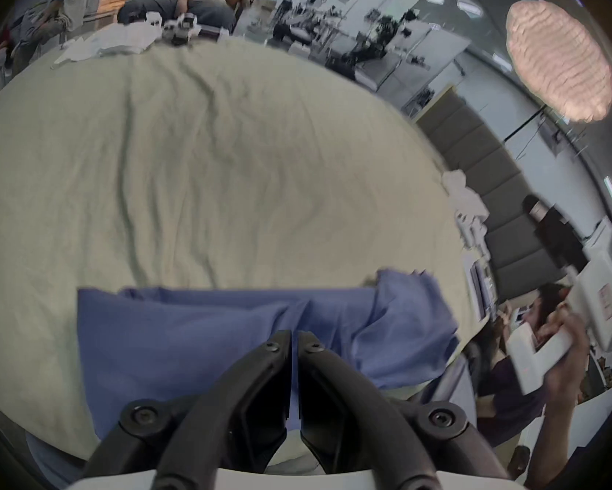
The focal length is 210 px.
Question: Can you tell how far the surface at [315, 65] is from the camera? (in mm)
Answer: That's 673 millimetres.

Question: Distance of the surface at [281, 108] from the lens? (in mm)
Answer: It's roughly 348 millimetres from the lens.

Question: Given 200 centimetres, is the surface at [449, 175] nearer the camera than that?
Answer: yes

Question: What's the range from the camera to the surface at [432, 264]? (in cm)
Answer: Roughly 37.7 centimetres.

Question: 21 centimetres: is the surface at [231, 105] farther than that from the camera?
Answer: yes

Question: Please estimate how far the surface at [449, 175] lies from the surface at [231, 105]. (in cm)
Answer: 84.6 centimetres

